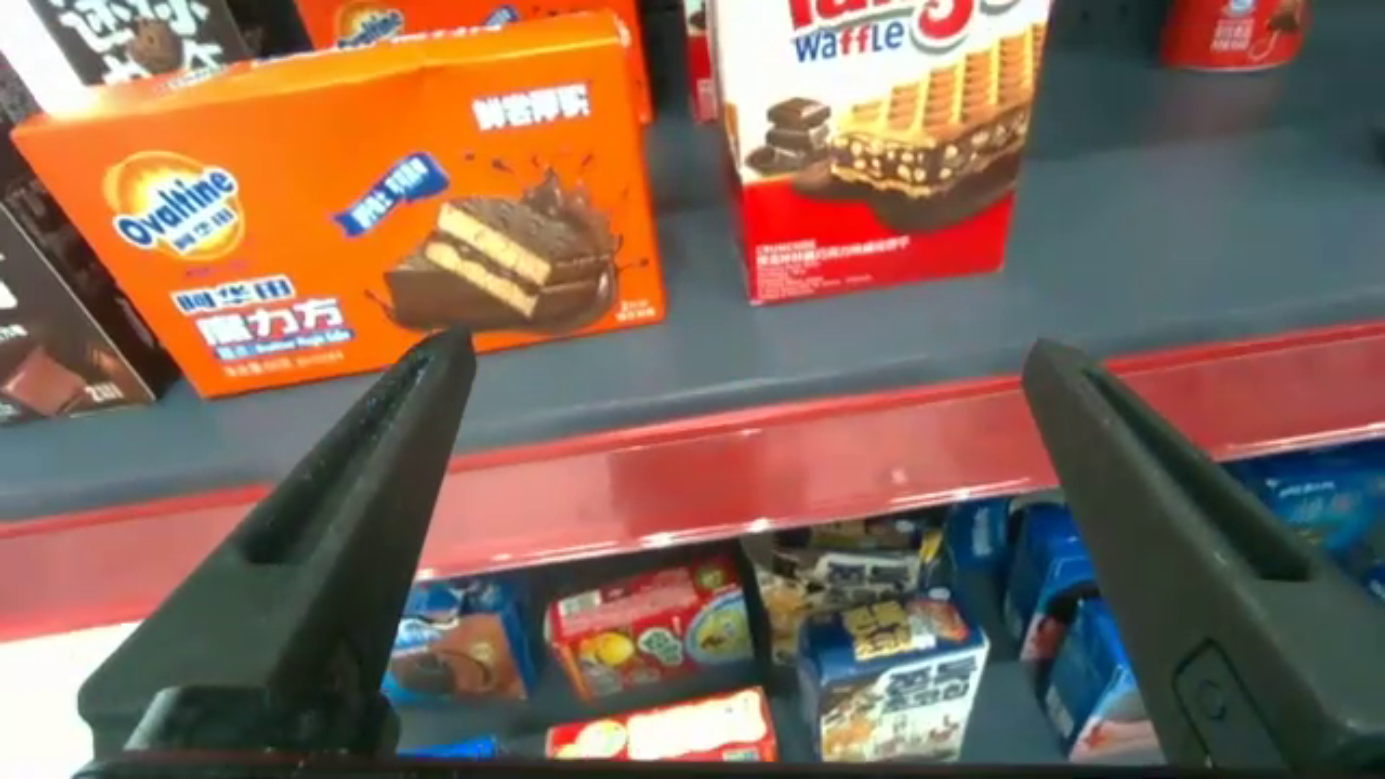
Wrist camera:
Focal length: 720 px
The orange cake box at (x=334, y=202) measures 10.3 centimetres across.
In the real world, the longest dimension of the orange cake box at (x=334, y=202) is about 16.9 centimetres.
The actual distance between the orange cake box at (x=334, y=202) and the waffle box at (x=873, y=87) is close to 16.8 centimetres.
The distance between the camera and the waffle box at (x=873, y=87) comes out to 21.9 centimetres.
